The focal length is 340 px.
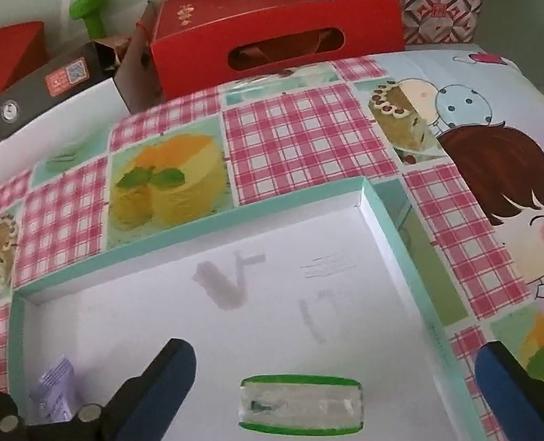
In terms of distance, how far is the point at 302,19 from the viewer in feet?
1.21

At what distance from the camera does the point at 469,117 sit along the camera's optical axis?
25.4cm

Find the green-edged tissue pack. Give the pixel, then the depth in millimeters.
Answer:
[302,405], 111 millimeters

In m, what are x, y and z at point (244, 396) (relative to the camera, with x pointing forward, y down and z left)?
(0.116, 0.067, 0.013)

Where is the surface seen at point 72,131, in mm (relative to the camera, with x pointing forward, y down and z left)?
(366, -115, 259)

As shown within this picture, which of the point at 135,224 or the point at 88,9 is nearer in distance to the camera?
the point at 135,224

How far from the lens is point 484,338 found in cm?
16.3

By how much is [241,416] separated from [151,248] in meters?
0.14

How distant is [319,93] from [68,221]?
26.5cm

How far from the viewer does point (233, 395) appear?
0.573 feet

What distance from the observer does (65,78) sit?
1.087 feet

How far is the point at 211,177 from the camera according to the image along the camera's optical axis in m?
0.27

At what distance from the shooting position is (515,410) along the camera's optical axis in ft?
0.20

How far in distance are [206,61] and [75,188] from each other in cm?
21.4

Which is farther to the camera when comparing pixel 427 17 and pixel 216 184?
pixel 427 17

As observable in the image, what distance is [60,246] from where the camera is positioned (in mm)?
262

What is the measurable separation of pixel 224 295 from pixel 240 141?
0.14 m

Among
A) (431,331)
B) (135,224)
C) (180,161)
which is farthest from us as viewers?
(180,161)
